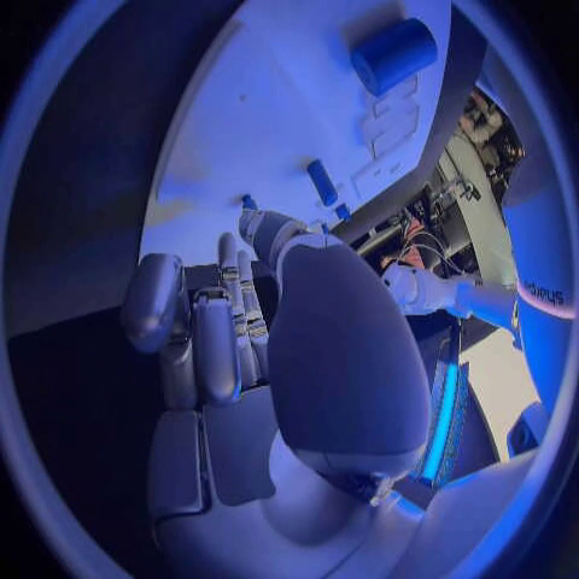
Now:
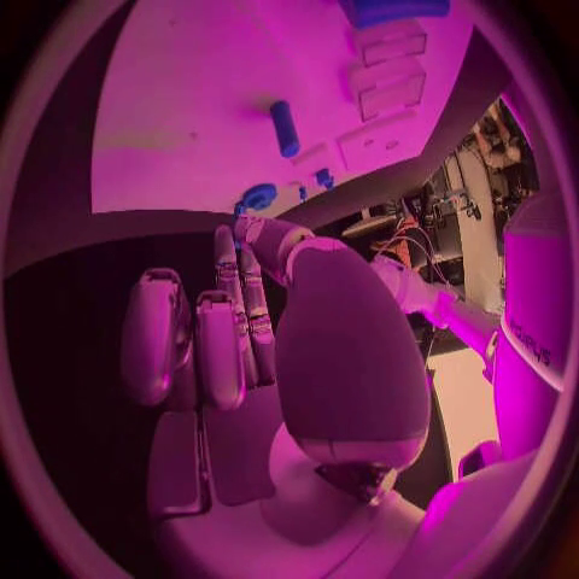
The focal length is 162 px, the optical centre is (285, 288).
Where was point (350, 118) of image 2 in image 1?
[362, 158]
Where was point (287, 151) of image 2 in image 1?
[328, 202]
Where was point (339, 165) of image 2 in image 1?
[353, 197]
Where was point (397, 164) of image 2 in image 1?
[399, 180]
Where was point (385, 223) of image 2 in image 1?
[392, 235]
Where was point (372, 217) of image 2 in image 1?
[378, 233]
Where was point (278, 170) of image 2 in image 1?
[306, 213]
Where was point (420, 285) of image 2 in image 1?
[436, 283]
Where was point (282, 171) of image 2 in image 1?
[309, 213]
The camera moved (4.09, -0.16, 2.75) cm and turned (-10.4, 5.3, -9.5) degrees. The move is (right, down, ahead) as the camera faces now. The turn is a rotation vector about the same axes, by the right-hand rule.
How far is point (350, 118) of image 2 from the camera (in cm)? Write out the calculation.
Match in image 1: (362, 158)
Lens distortion: too large to triangulate
Depth: about 13.8 cm
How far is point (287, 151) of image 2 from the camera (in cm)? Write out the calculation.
Match in image 1: (328, 202)
Lens distortion: too large to triangulate
Depth: about 10.7 cm
